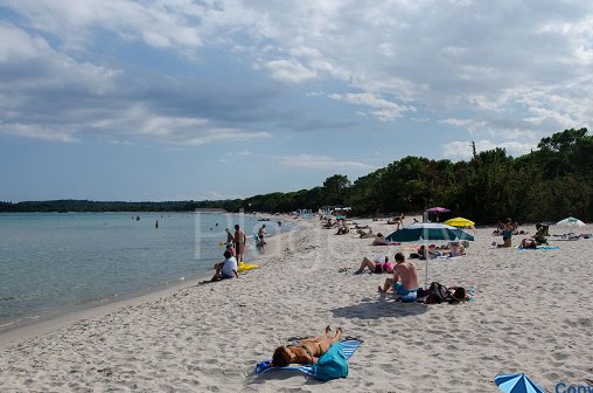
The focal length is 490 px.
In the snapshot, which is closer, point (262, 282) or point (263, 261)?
point (262, 282)

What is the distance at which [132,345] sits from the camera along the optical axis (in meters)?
7.50

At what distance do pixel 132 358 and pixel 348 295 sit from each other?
5074 millimetres

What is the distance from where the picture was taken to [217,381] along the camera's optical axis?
18.5ft

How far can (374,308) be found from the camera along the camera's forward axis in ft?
29.8

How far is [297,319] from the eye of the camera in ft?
28.1

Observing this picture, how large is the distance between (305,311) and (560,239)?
17777 millimetres

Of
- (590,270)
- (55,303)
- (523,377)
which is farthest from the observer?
(55,303)

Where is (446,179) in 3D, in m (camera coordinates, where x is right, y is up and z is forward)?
(18.60, 2.07, 60.80)

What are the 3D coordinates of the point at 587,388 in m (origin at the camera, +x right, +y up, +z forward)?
(2.93, -1.93, 4.87)

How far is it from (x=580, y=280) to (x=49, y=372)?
10.5 metres

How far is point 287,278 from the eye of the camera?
13899 millimetres

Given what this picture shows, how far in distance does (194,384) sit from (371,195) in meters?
73.4

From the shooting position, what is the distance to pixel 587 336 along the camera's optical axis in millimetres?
6551

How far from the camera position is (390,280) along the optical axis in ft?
32.9

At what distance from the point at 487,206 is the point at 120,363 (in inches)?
1353

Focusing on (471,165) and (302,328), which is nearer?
(302,328)

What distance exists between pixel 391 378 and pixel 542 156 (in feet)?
209

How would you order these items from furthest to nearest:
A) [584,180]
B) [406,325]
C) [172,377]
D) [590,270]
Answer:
[584,180]
[590,270]
[406,325]
[172,377]

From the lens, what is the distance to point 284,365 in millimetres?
5715

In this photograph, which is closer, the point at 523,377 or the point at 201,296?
the point at 523,377

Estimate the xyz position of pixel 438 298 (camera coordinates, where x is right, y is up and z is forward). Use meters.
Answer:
(2.59, -1.87, 8.90)

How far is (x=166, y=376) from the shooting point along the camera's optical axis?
5887mm
